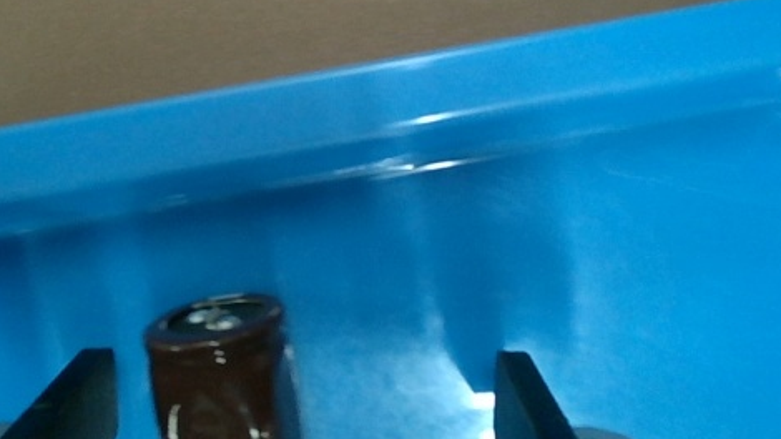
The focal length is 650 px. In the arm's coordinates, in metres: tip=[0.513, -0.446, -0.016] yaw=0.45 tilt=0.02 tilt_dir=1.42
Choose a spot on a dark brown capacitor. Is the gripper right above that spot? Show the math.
Dark brown capacitor: pixel (216, 351)
Going straight down, the gripper lands at: (305, 387)
Error right in the picture: about -0.015 m
Error up in the picture: about 0.024 m
Picture right, in the arm's axes = (cos(yaw), sin(yaw)) = (cos(0.45), sin(0.45)) = (0.900, 0.435)
Picture up, in the arm's axes = (-sin(yaw), cos(yaw)) = (-0.435, 0.900)
Move = error right * picture right + error up * picture up = -0.015 * (0.900, 0.435) + 0.024 * (-0.435, 0.900) = (-0.024, 0.015) m
Target = tip + move = (0.513, -0.446) + (-0.024, 0.015) = (0.489, -0.431) m
Distance to move = sqrt((-0.024)^2 + 0.015^2) = 0.028 m
Lined up (within 0.02 m)? 0.028 >= 0.02, so no
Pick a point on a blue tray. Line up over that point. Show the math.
Blue tray: pixel (630, 202)
Going straight down, the gripper lands at: (305, 387)
Error right in the picture: about 0.079 m
Error up in the picture: about 0.047 m
Picture right, in the arm's axes = (cos(yaw), sin(yaw)) = (cos(0.45), sin(0.45)) = (0.900, 0.435)
Picture up, in the arm's axes = (-sin(yaw), cos(yaw)) = (-0.435, 0.900)
Move = error right * picture right + error up * picture up = 0.079 * (0.900, 0.435) + 0.047 * (-0.435, 0.900) = (0.051, 0.077) m
Target = tip + move = (0.513, -0.446) + (0.051, 0.077) = (0.564, -0.369) m
Distance to move = sqrt(0.051^2 + 0.077^2) = 0.092 m
Lined up to begin with (within 0.02 m)? 0.092 >= 0.02, so no
